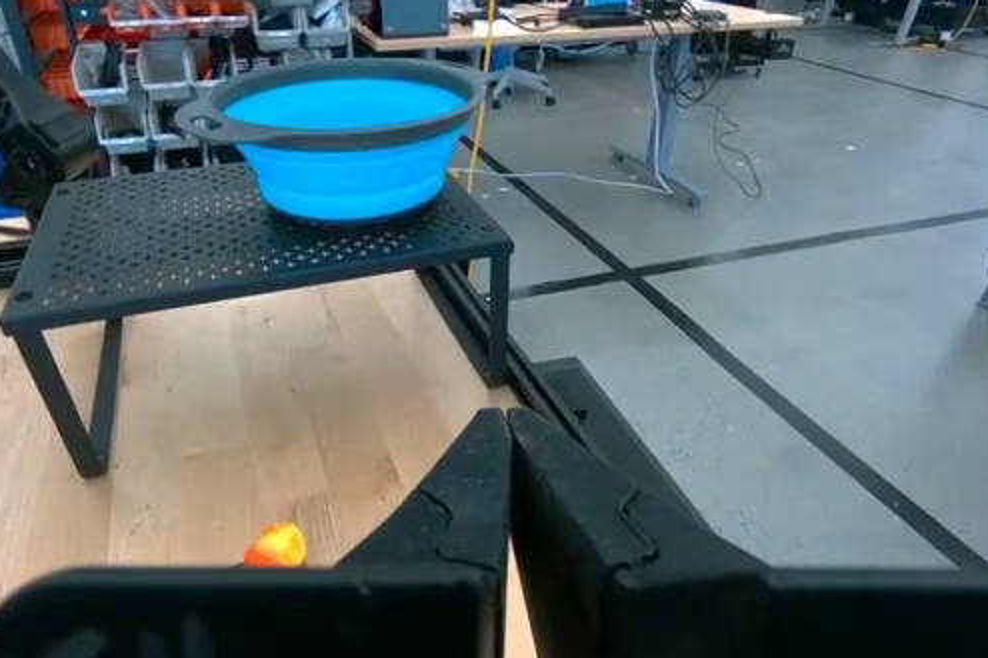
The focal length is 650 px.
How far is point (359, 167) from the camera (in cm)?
41.3
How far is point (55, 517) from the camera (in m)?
0.42
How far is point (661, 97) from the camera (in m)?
3.04
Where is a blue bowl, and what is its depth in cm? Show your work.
Location: (359, 153)
Edge pixels: (209, 140), (457, 140)
Span in the image = 457 - 209 = 248 px
True span: about 16.2 cm
Distance = focal length * true span / span in the image = 650 * 16.2 / 248 = 42.5 cm
